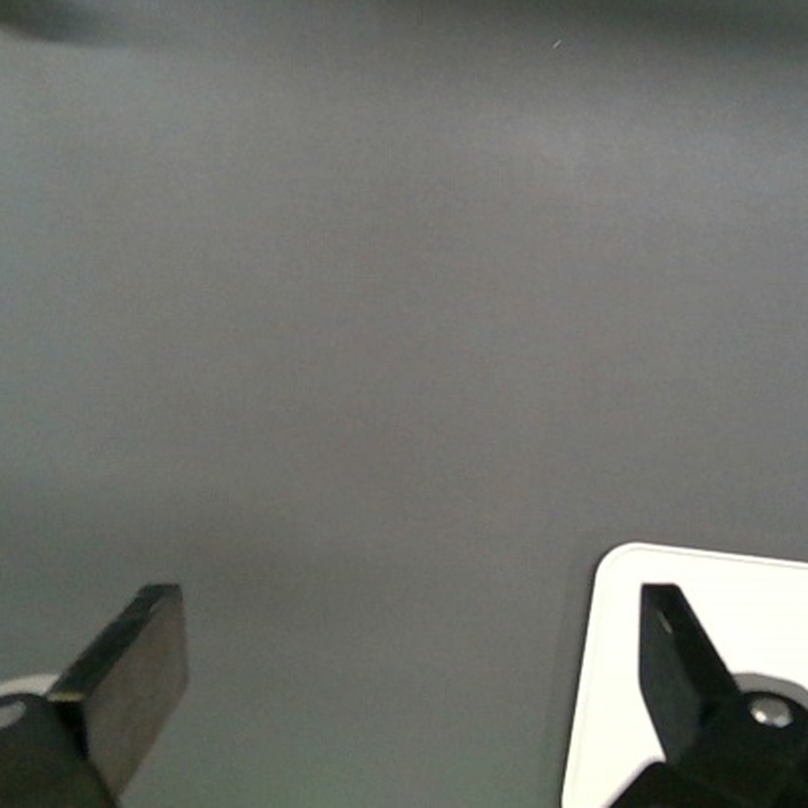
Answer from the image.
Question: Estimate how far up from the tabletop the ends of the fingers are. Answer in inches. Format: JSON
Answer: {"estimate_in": 18.5}

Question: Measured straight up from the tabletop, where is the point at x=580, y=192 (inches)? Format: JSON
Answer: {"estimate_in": 0.0}

